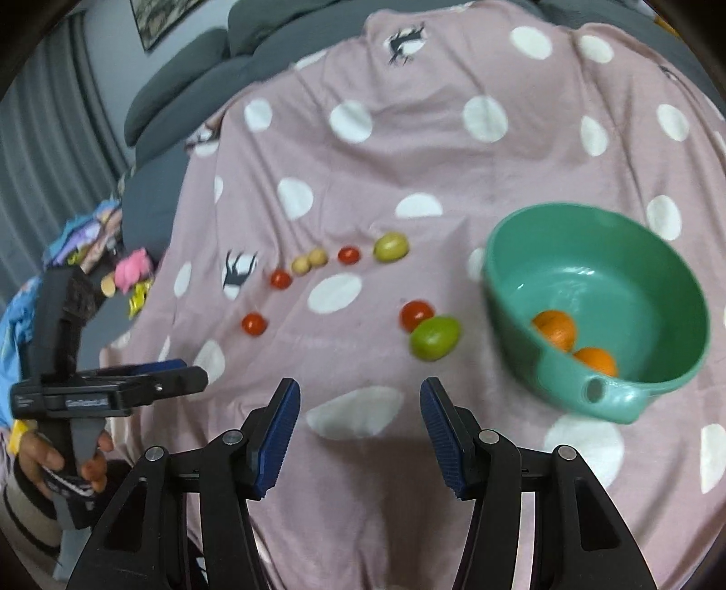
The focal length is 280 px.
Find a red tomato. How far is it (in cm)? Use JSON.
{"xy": [416, 314], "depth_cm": 24.0}
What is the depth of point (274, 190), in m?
0.412
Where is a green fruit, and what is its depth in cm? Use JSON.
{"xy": [434, 338], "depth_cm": 20.9}
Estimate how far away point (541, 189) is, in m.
0.330
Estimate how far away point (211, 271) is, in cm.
41.5
